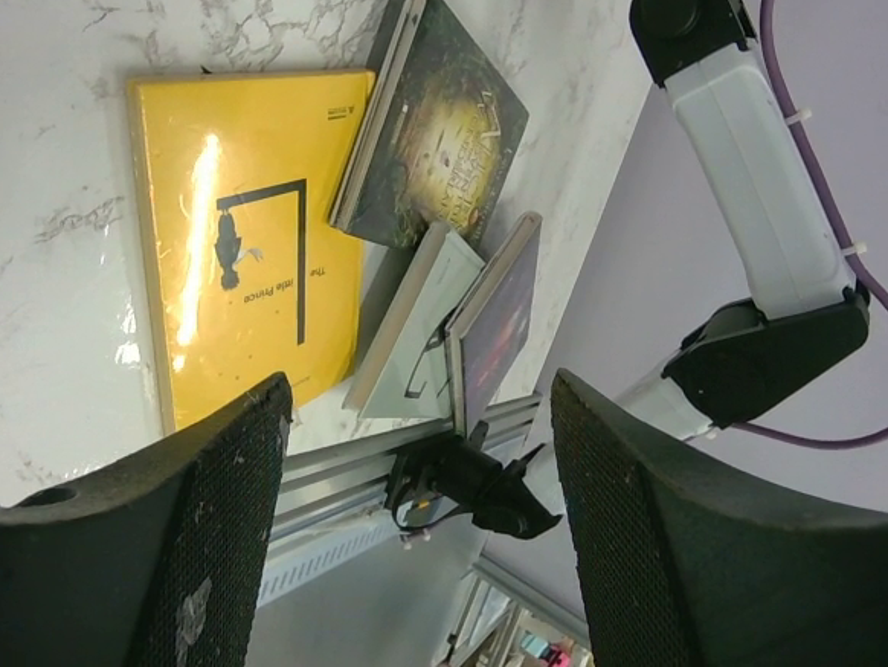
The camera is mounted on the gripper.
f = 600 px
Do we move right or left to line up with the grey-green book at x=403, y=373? left
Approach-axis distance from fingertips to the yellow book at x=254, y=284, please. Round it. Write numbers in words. fourteen centimetres
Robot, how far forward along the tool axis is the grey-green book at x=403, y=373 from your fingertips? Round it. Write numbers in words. seventeen centimetres
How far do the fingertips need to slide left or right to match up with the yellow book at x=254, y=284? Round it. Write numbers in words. nine centimetres left
